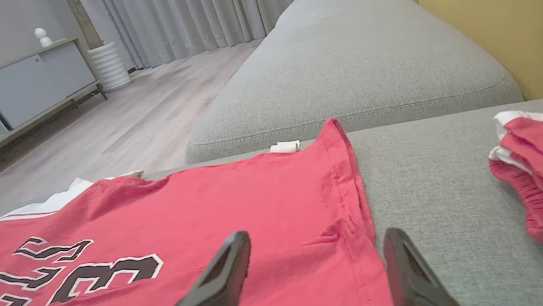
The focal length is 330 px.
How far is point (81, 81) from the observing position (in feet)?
9.10

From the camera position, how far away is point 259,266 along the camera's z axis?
0.18 m

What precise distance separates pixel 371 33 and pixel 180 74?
2.52 metres

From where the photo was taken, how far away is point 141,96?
2.69 metres

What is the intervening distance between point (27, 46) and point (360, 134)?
10.379ft

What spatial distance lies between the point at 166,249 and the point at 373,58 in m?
0.49

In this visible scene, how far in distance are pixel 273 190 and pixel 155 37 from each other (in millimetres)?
3876

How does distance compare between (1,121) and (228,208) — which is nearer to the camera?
(228,208)

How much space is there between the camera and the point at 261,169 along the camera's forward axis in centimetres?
30.7

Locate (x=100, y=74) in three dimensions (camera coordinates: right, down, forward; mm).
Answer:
(-1430, -641, 3117)

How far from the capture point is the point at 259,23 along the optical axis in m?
3.53

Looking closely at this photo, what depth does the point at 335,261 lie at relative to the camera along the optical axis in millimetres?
175

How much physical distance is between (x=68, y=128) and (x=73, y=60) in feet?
1.89

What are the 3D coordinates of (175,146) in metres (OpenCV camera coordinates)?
(-0.426, -0.020, 1.566)

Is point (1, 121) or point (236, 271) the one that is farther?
point (1, 121)

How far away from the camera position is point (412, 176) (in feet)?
0.77

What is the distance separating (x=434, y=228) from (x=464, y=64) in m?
0.41

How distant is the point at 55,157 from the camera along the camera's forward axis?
198.3cm

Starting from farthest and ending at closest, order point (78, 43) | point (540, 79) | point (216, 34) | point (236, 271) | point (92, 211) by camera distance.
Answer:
point (216, 34), point (78, 43), point (540, 79), point (92, 211), point (236, 271)

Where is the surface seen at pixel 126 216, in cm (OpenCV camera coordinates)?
(-12.6, 5.6, 29.9)

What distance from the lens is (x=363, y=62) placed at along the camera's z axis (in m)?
0.58

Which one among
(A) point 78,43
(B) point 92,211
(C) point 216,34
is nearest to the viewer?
(B) point 92,211
